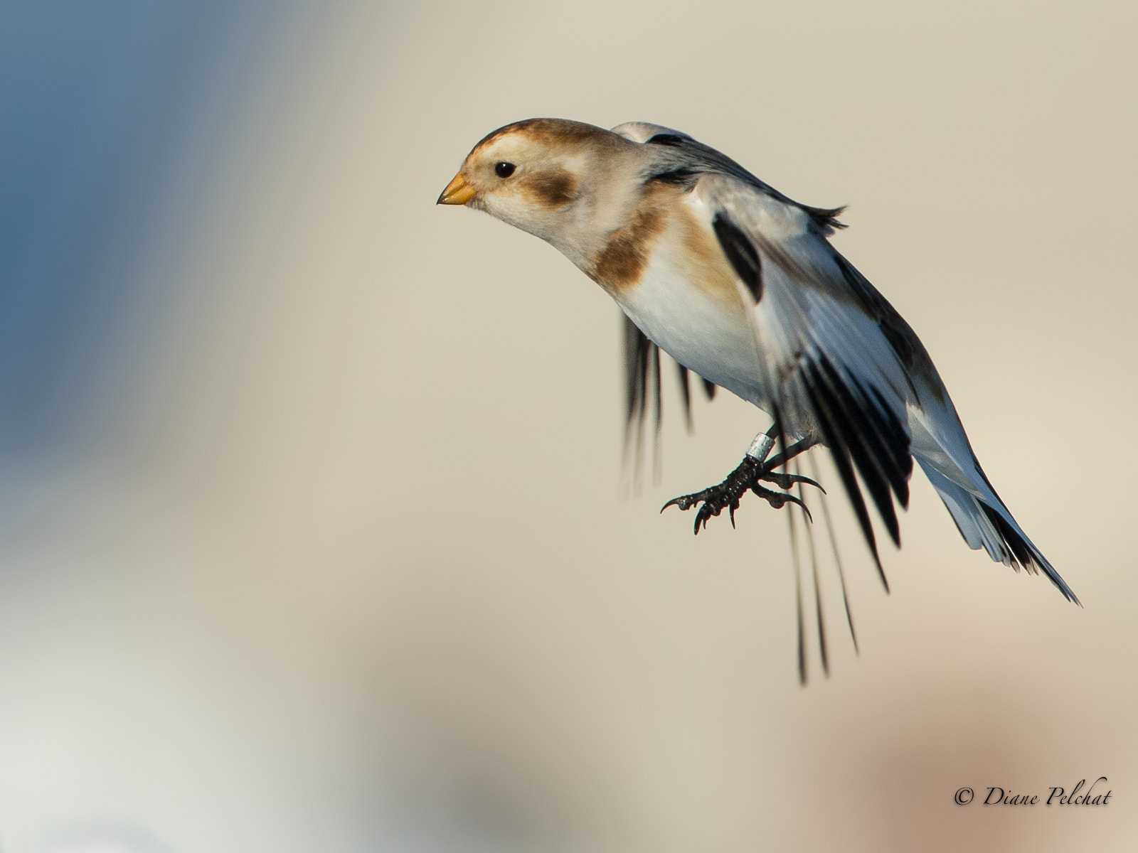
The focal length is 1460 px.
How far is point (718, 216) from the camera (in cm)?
28.7
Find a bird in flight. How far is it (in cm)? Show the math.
Location: (748, 318)
Edges: (516, 123), (1075, 601)
Size in pixels = sqrt((1075 - 516)^2 + (601 - 123)^2) = 736 px
Real size: about 15.0 cm
Depth = focal length * real size / size in pixels = 1460 * 15.0 / 736 = 29.8 cm
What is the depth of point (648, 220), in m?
0.294
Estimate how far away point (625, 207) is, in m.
0.297
